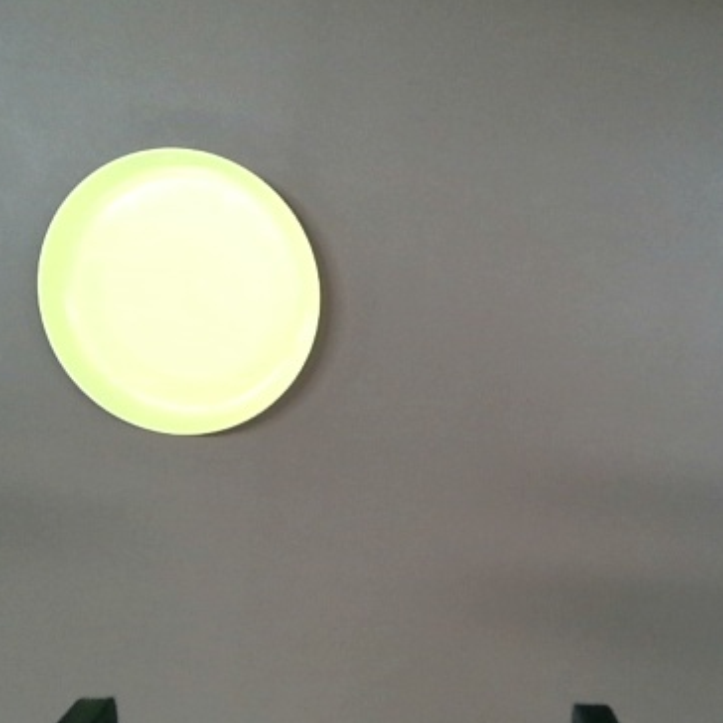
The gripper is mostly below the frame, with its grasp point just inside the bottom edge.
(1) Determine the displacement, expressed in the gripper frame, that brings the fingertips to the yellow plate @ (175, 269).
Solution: 138mm to the left; 132mm up; 366mm forward.
